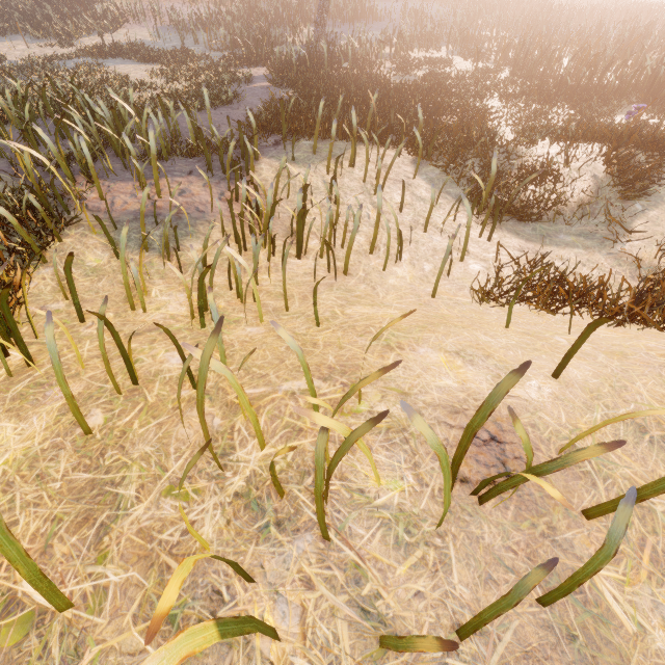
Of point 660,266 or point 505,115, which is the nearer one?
point 660,266

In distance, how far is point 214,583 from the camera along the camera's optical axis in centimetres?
164

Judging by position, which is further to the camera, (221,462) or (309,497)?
(221,462)

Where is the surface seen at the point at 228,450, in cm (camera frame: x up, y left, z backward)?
(-78, 69, -219)

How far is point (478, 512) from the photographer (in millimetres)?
1773

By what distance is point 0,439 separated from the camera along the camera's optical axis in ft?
7.52

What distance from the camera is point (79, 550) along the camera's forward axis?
1.79 metres

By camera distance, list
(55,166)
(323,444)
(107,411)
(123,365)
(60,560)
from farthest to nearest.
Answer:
(55,166)
(123,365)
(107,411)
(60,560)
(323,444)

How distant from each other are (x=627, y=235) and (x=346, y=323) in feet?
18.3

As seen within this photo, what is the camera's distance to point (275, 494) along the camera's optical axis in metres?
1.94

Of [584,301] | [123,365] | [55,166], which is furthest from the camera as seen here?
[55,166]

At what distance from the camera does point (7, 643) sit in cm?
151

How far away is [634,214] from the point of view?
6000 mm

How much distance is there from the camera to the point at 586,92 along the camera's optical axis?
11.7 meters

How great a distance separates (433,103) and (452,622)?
1248 centimetres

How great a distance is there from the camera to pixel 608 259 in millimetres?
5613

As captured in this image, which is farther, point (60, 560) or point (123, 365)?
point (123, 365)

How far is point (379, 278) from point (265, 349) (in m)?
2.69

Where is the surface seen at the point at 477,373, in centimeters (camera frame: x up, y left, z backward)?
(-33, -116, -265)

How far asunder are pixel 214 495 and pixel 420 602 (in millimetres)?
1217

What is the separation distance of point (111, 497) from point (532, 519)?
240cm

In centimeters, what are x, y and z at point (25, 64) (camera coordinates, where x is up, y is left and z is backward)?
(1270, 1457, -1578)

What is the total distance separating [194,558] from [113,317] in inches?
139
